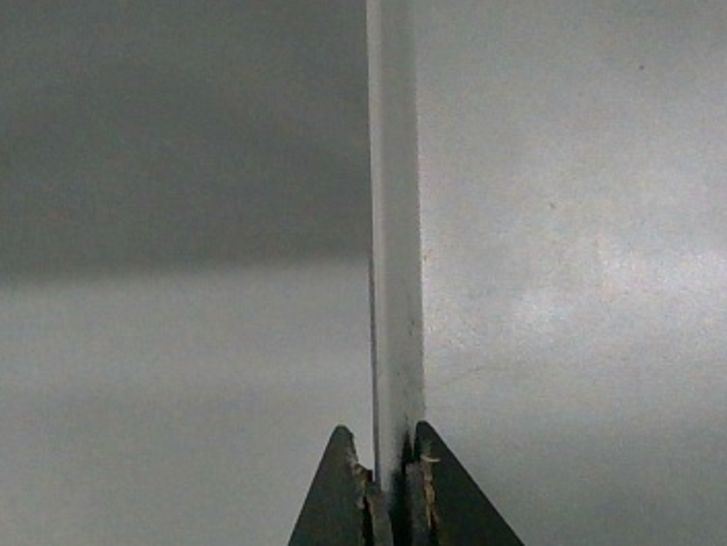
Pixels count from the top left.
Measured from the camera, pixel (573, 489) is 0.109 m away.
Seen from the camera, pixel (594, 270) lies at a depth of 0.118 m.
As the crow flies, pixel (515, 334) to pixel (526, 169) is 0.025 m.
